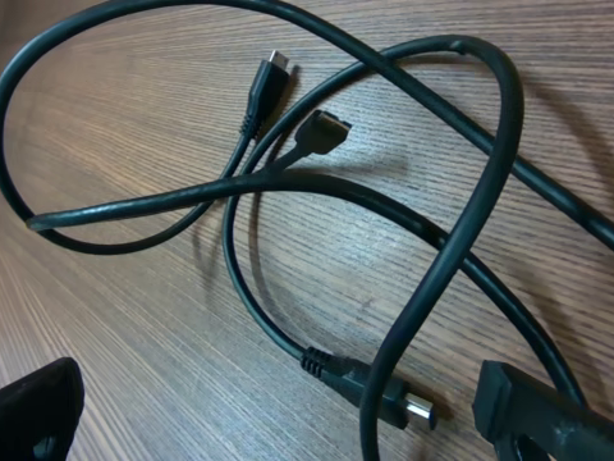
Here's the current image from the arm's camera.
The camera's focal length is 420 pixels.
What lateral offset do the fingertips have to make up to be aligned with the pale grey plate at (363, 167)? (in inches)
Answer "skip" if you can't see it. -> skip
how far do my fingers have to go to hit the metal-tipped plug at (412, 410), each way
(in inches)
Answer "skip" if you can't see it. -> Right: 1.7 inches, down: 1.6 inches and forward: 1.2 inches.
